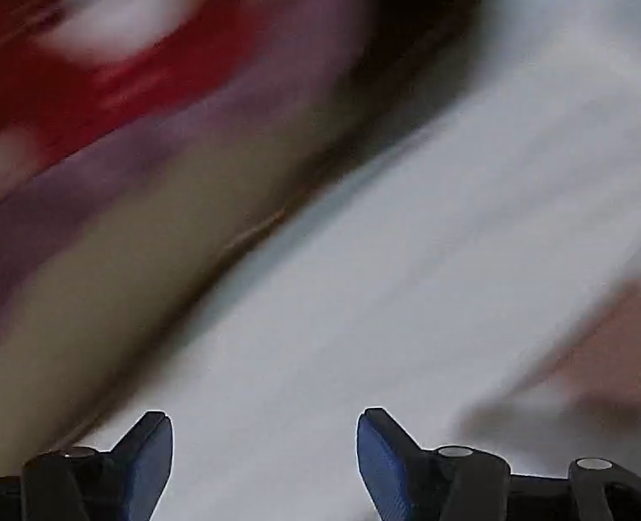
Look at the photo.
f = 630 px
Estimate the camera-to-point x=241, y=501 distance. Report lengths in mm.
287 mm
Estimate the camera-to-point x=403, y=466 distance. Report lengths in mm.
106 mm
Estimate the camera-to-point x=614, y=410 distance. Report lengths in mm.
217 mm
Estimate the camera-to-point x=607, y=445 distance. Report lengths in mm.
212 mm
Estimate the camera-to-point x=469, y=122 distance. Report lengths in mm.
320 mm
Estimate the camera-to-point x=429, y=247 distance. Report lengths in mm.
299 mm
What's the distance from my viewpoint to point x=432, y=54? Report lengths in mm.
361 mm
